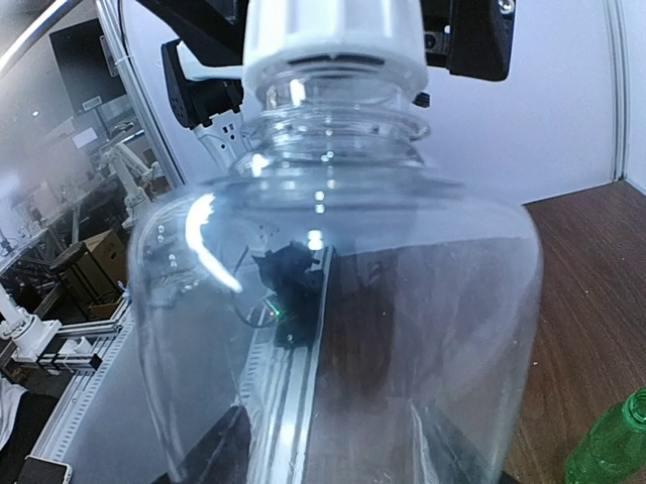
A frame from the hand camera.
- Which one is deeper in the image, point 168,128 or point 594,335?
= point 168,128
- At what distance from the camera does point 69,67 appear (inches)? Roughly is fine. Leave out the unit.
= 23
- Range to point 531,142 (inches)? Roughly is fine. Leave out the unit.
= 24
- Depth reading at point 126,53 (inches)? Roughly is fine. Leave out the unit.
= 22
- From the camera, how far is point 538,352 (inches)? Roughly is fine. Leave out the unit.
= 14
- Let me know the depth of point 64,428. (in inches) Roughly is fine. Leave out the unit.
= 18
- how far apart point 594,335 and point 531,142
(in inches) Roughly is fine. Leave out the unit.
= 17
